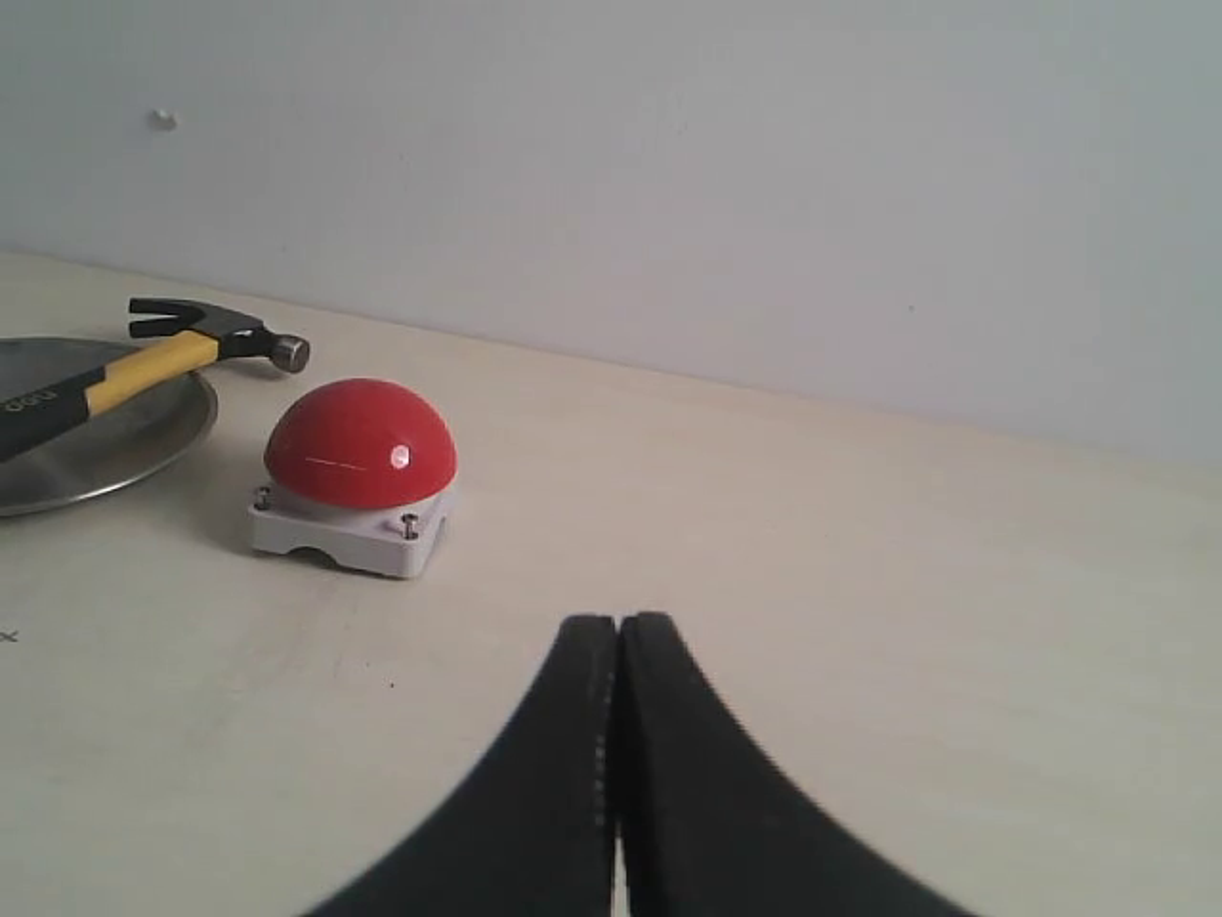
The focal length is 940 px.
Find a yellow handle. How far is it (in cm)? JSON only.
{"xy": [188, 352], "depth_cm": 53.6}
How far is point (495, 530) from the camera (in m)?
0.495
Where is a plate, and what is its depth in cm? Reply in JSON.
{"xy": [138, 438], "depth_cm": 49.8}
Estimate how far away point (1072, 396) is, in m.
0.670
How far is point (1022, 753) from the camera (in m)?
0.404
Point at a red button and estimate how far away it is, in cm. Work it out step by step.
Location: (363, 444)
Opposite edges: (268, 444), (453, 444)
Apparent size = 453 − 268 = 185 px
Real size ≈ 8.5 cm
Depth = focal length × real size ÷ apparent size = 940 × 8.5 ÷ 185 = 43.2 cm
